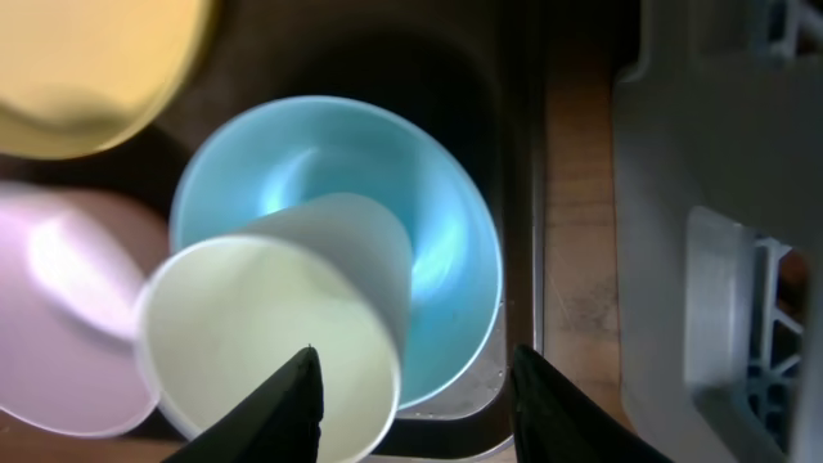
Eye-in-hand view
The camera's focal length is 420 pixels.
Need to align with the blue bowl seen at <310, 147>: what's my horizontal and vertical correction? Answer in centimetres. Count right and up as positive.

[-4.1, +3.1]

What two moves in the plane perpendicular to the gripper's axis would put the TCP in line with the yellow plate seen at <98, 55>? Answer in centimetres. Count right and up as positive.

[-13.9, +6.5]

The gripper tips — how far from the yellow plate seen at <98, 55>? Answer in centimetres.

19.9

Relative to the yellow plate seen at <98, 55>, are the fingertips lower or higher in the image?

lower

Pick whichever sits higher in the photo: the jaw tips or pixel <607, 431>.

the jaw tips

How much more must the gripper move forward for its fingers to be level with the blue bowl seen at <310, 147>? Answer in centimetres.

9.9

